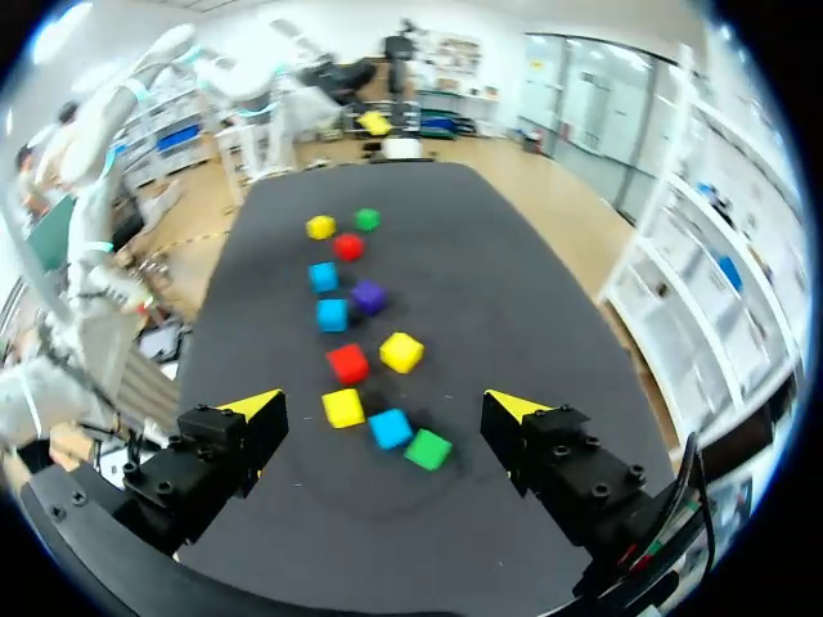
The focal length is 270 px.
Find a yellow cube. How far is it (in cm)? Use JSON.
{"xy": [401, 352], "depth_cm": 30.1}
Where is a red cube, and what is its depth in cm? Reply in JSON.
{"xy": [350, 365], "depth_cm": 28.8}
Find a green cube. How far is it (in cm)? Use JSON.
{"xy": [427, 450], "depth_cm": 22.8}
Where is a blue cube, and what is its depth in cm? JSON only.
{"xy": [390, 424], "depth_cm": 24.5}
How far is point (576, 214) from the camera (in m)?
2.254
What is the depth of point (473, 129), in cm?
385.8
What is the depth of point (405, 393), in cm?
29.9
